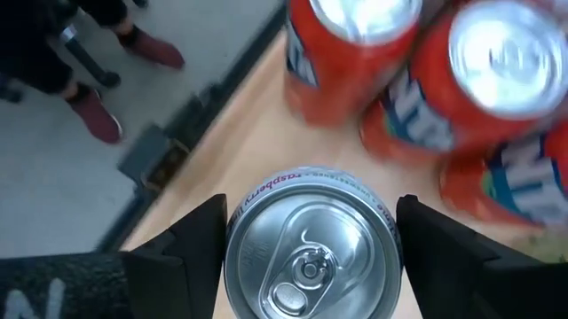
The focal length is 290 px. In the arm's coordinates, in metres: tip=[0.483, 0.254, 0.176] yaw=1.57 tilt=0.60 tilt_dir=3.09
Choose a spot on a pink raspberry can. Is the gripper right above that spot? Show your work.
Pink raspberry can: pixel (310, 257)
Going straight down, the gripper lands at: (316, 209)
Error right in the image ≈ -0.004 m
Error up in the image ≈ -0.016 m
Image right, in the arm's axes = (cos(yaw), sin(yaw)) = (cos(1.57), sin(1.57)) = (0.001, 1.000)
Image up, in the arm's axes = (-sin(yaw), cos(yaw)) = (-1.000, 0.001)
Move = error right · image right + error up · image up = -0.004 · (0.001, 1.000) + (-0.016) · (-1.000, 0.001) = (0.016, -0.004) m
New position = tip + move = (0.483, 0.254) + (0.016, -0.004) = (0.499, 0.250) m
Distance to move = √(0.016² + (-0.004)²) = 0.016 m
Lined up (within 0.02 m)? 0.016 < 0.02, so yes
